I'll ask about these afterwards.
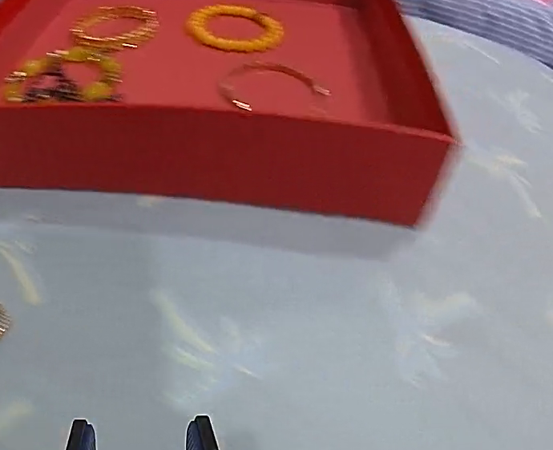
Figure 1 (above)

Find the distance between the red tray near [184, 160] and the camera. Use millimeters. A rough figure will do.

about 197 millimeters

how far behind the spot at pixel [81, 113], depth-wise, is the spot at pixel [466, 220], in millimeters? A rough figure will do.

about 51 millimeters

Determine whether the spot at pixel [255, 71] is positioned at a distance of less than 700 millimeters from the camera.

yep

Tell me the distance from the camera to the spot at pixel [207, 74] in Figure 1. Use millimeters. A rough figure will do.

about 286 millimeters

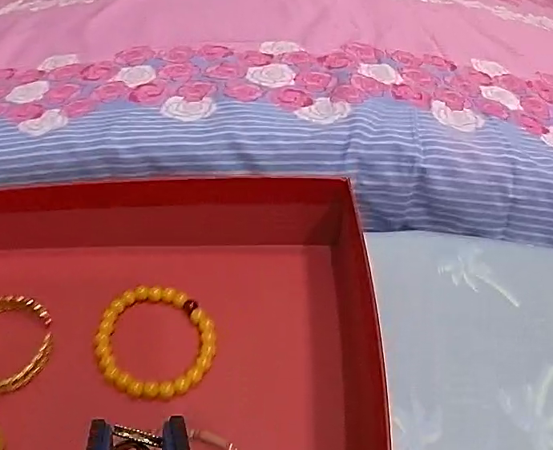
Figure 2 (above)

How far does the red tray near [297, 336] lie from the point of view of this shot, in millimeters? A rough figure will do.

about 241 millimeters

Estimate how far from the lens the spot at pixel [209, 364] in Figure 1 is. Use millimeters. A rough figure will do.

about 165 millimeters

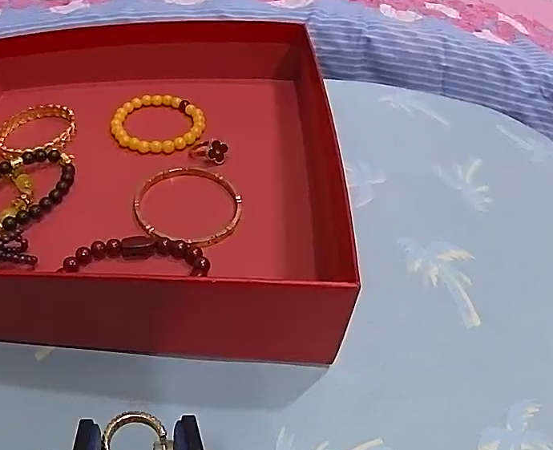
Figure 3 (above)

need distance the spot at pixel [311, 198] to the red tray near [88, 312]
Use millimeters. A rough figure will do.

about 139 millimeters

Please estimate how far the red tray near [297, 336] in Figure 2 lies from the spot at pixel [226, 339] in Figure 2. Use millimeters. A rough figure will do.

about 35 millimeters

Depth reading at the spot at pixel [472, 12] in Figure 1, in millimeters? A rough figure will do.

about 405 millimeters

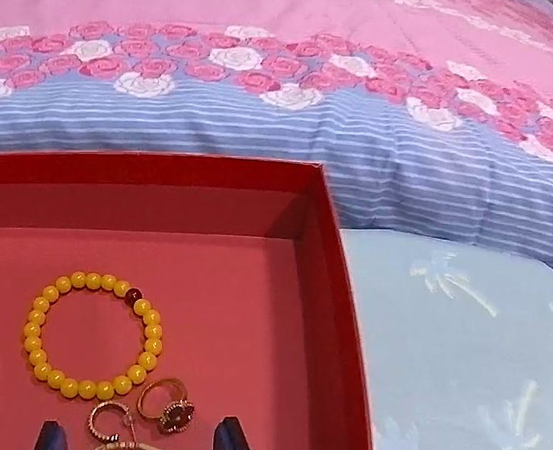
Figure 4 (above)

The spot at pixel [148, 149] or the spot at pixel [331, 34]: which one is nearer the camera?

the spot at pixel [148, 149]

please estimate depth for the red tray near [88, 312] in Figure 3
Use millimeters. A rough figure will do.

about 172 millimeters

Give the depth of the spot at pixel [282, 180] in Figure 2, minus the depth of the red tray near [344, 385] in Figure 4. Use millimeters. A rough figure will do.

95 millimeters

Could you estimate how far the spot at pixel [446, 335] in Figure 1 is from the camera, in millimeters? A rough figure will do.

about 186 millimeters

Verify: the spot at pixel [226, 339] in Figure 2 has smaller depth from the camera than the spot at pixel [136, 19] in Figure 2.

yep

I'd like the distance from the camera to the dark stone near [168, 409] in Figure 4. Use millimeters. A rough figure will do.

about 172 millimeters

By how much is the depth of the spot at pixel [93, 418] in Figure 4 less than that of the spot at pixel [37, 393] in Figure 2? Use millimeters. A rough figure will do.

41 millimeters

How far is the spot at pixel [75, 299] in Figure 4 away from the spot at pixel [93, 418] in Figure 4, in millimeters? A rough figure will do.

about 62 millimeters

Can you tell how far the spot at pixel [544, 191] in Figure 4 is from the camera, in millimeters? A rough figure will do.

about 308 millimeters

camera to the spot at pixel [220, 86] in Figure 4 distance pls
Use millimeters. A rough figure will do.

about 309 millimeters

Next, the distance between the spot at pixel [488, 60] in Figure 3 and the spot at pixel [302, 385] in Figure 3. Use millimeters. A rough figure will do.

about 346 millimeters

